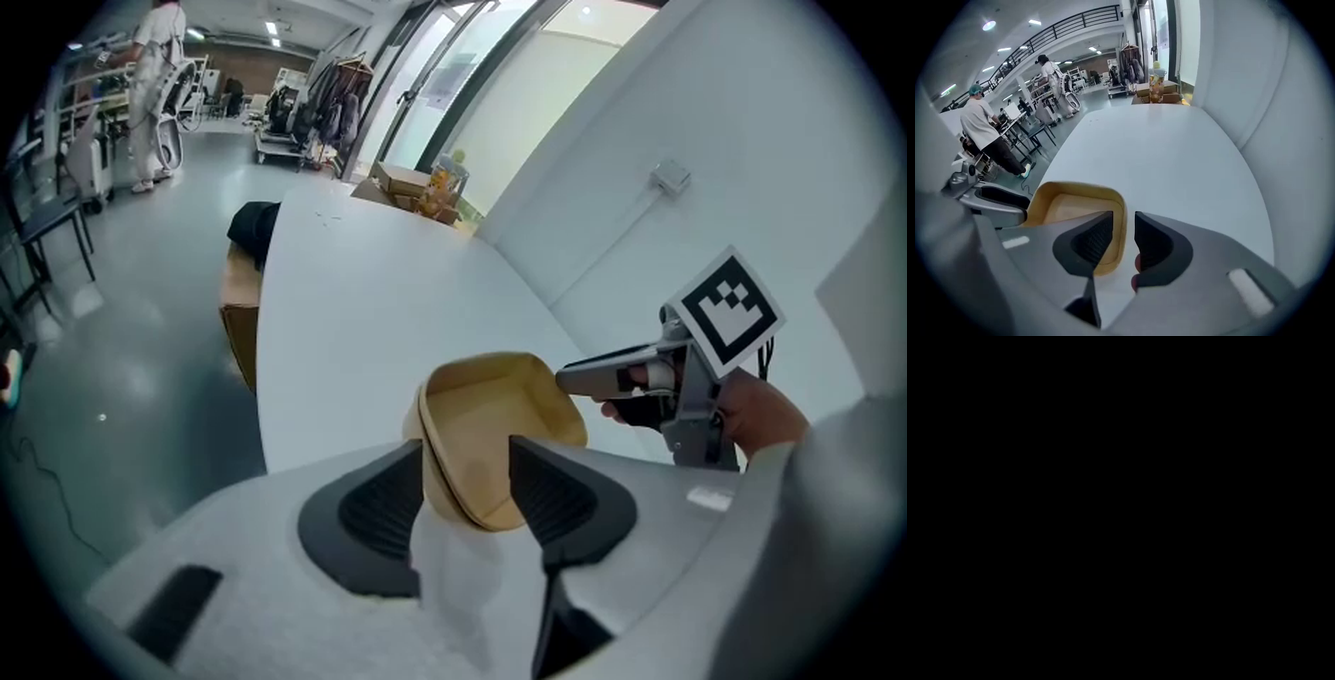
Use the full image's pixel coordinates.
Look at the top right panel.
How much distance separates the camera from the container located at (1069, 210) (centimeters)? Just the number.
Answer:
15.3
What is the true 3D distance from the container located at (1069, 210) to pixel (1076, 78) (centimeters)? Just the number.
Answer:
571.4
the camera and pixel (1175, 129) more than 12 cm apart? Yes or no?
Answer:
yes
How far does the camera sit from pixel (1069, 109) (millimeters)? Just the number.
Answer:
2253
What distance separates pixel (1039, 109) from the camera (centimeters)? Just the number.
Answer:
123.1
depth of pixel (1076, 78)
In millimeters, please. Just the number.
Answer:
3497
